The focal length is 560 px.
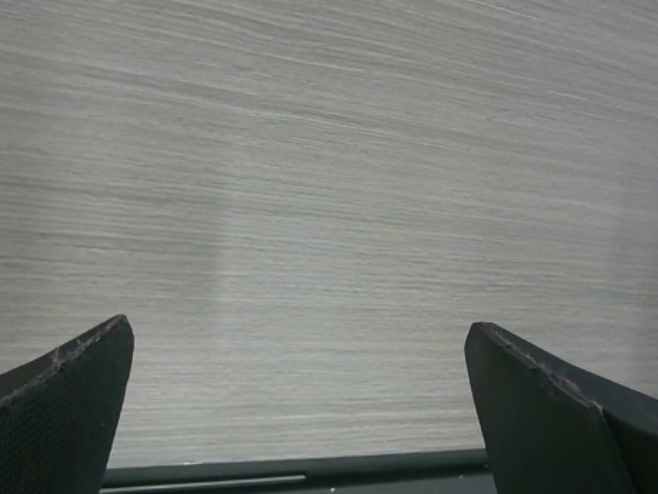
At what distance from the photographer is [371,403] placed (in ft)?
1.28

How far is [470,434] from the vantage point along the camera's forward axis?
1.394ft

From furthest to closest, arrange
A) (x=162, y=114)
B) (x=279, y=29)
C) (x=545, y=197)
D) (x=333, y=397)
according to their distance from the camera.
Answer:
(x=545, y=197) > (x=333, y=397) > (x=279, y=29) > (x=162, y=114)

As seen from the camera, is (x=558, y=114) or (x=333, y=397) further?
(x=558, y=114)

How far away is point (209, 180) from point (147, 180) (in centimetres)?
3.6

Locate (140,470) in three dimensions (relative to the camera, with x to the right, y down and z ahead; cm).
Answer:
(-11.4, 13.5, 33.1)

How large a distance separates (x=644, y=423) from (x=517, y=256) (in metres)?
0.37

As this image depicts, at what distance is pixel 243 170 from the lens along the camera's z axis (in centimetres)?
34.7

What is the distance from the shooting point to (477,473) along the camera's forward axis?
1.406ft

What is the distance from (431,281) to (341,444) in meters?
0.13

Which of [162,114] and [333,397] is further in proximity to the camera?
[333,397]

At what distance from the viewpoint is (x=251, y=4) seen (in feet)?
1.13

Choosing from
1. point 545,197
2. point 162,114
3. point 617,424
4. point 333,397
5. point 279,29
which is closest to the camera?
point 617,424

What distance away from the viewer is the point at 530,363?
0.11 m

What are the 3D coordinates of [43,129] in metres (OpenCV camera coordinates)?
(-0.156, -0.064, 0.303)

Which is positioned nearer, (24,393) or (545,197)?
(24,393)

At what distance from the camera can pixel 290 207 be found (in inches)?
14.20

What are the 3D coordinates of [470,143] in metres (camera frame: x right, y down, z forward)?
(0.103, -0.075, 0.412)

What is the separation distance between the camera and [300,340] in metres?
0.37

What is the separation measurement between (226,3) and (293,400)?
0.25 metres

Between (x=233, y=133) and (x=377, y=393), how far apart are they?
0.20 meters

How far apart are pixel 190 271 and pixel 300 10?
0.586 feet

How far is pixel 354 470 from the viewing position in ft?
1.27
